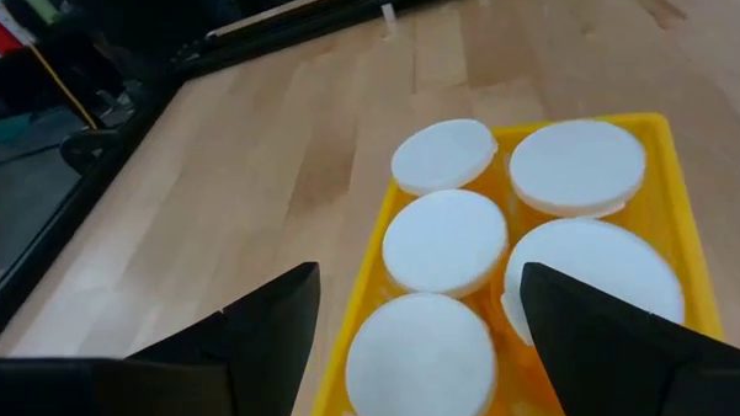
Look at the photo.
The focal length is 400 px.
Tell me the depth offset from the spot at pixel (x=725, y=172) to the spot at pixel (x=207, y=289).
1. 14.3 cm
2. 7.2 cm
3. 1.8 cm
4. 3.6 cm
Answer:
2
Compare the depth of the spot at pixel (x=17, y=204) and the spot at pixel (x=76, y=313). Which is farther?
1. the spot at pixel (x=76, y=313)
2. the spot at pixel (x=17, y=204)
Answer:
2
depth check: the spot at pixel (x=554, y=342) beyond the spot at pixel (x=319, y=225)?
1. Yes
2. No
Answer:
2
